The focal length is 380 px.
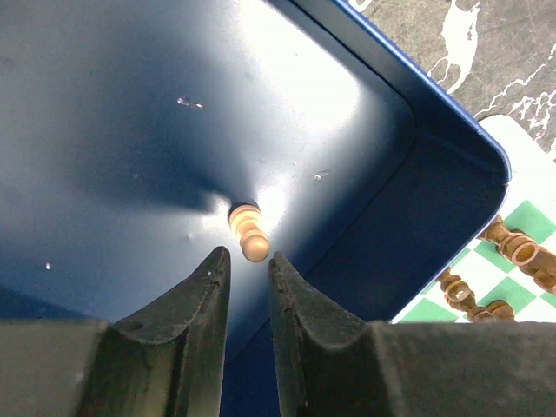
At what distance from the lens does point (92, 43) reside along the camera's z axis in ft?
0.406

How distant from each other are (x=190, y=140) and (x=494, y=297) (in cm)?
20.5

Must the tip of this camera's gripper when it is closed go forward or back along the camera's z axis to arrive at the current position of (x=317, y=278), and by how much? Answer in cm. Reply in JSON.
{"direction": "forward", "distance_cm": 3.6}

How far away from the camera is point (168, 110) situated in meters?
0.140

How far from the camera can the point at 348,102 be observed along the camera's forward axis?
155 millimetres

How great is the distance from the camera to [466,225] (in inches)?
5.03

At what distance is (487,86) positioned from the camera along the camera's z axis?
16.8 cm

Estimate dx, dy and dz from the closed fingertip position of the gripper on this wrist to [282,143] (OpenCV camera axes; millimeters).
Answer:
(14, -46, 8)

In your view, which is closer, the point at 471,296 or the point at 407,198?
the point at 407,198

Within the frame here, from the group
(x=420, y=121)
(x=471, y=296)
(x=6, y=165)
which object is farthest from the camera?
(x=471, y=296)

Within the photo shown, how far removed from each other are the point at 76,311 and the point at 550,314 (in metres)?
0.288

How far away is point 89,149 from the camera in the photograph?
14.0 cm

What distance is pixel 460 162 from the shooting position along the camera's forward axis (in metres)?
0.139

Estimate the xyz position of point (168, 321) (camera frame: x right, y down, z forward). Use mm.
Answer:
(-22, 23, 75)

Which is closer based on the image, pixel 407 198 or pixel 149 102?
pixel 149 102

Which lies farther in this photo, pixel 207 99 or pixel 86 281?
pixel 86 281

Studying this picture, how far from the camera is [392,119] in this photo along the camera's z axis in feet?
0.533

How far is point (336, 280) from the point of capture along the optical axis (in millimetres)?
171

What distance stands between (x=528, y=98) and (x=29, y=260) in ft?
0.765

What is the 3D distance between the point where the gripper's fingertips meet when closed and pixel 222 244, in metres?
0.028

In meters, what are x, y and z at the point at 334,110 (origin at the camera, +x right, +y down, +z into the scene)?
(0.023, -0.040, 0.155)

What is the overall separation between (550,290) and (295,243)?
12.5 cm

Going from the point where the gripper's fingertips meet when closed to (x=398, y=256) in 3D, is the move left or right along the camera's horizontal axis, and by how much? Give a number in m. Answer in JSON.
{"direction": "right", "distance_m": 0.058}

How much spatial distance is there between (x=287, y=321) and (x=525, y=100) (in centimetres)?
16.2

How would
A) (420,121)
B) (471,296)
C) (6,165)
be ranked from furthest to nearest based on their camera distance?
(471,296) → (420,121) → (6,165)

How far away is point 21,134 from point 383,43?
127mm

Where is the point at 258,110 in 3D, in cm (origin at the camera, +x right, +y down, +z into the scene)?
(-0.8, -3.8, 14.8)
